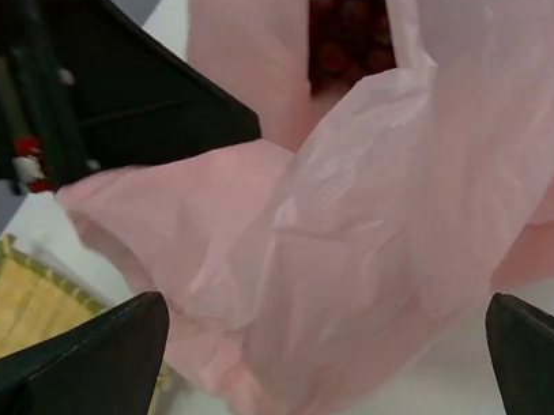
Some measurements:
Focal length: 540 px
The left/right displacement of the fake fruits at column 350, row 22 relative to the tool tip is 1.5 cm right.
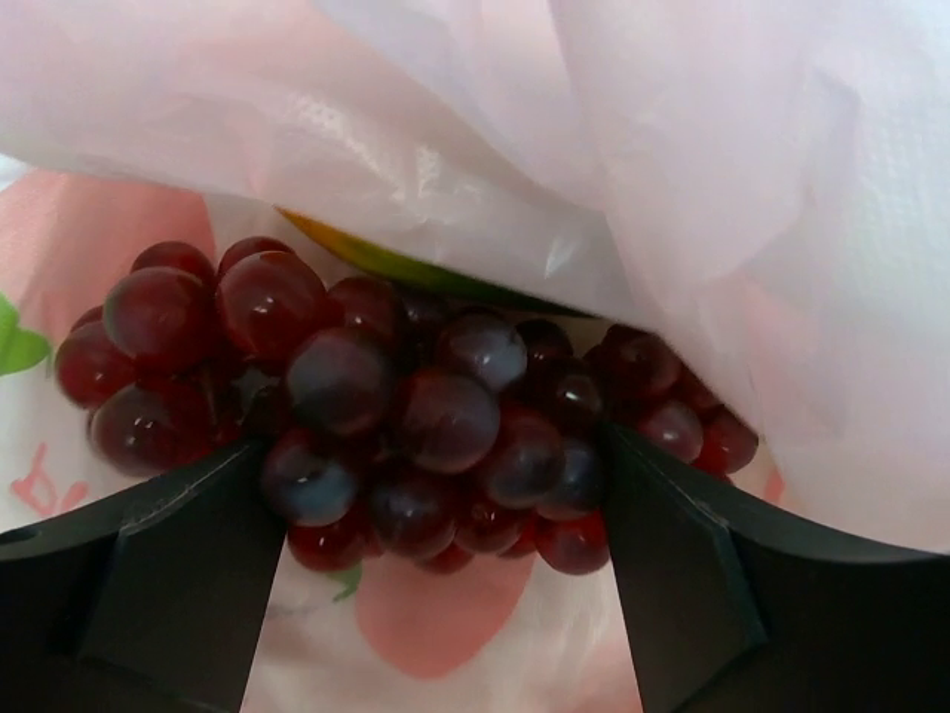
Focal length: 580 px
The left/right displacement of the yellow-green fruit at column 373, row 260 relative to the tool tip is 1.6 cm left.
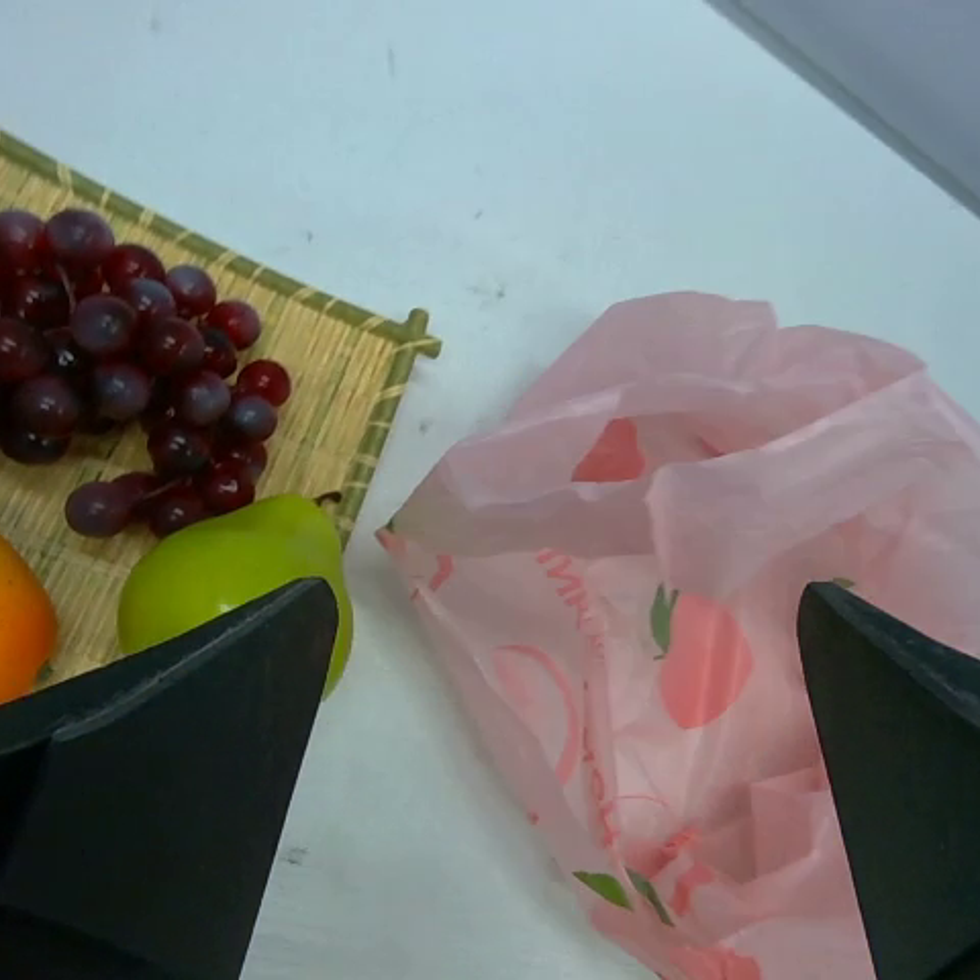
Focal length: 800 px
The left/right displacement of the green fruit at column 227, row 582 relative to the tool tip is 11.4 cm left.
